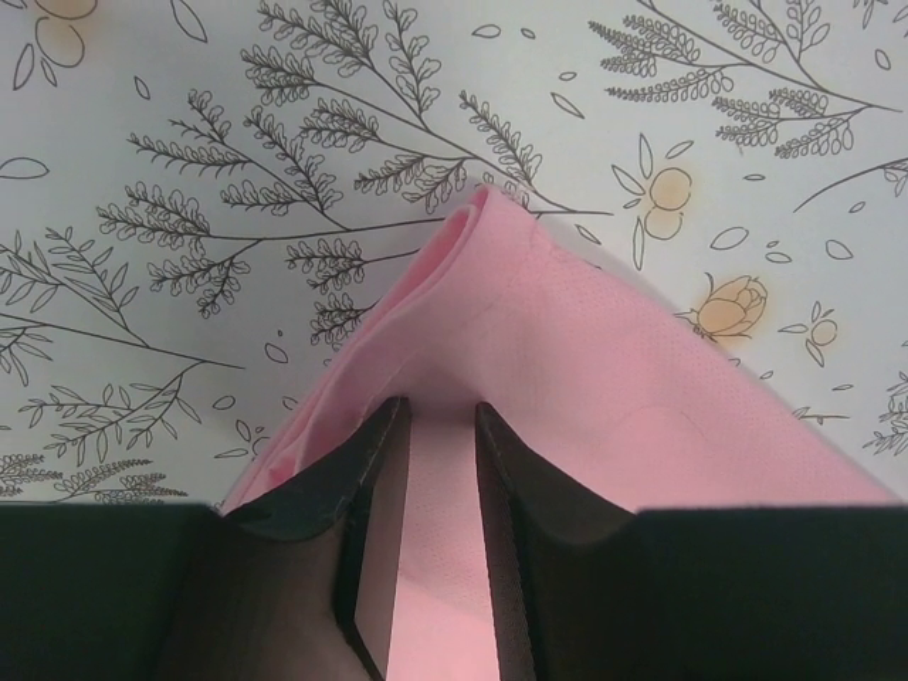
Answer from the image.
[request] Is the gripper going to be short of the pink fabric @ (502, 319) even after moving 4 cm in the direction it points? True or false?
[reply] false
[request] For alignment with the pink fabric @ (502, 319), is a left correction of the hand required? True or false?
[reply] false
